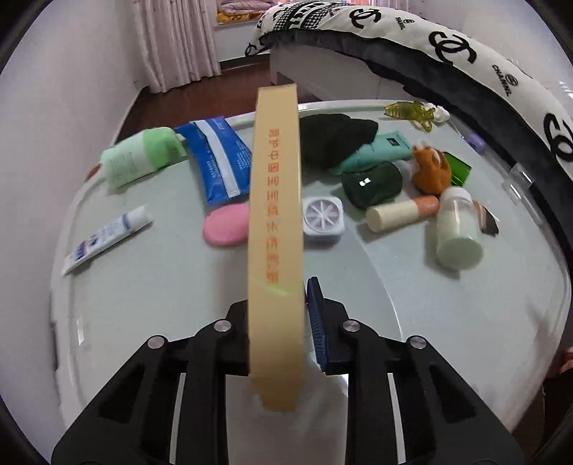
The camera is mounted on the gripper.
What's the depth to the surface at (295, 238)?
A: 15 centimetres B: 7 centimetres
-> B
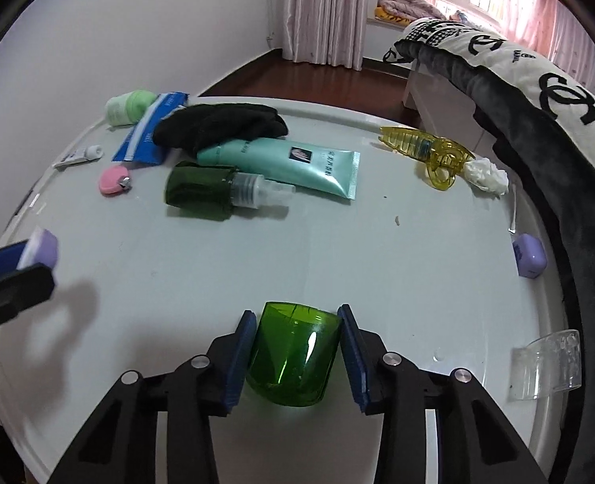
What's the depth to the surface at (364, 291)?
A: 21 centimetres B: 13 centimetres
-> B
